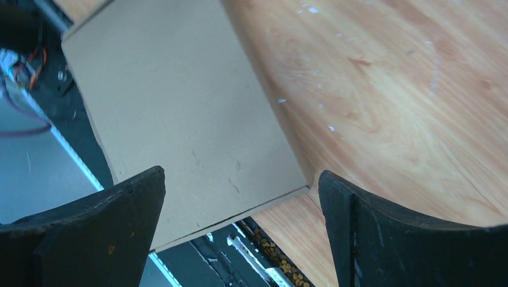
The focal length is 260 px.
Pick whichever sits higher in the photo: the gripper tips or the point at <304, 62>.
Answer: the point at <304, 62>
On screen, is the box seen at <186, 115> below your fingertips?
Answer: no
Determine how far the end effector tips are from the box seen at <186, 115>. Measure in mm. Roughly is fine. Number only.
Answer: 121
